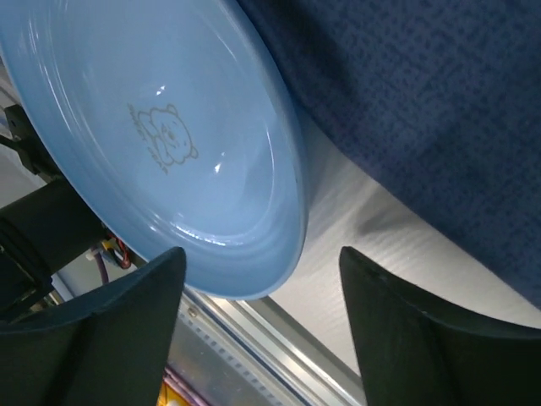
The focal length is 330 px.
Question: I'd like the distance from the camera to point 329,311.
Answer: roughly 0.195 m

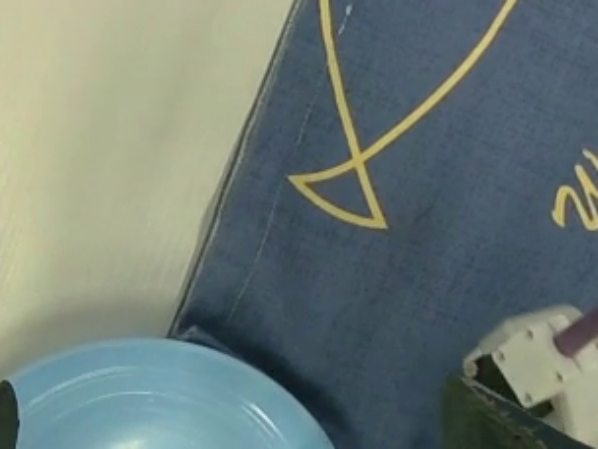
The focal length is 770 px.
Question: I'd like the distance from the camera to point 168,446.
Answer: roughly 0.347 m

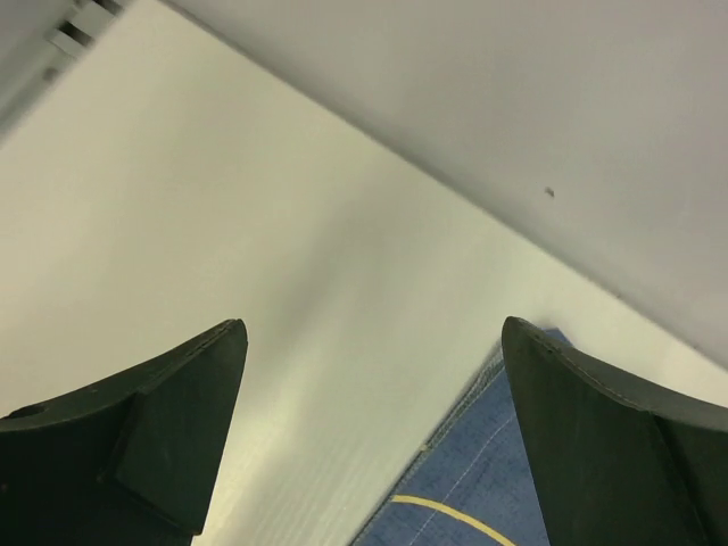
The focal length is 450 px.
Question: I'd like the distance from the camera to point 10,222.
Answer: roughly 0.257 m

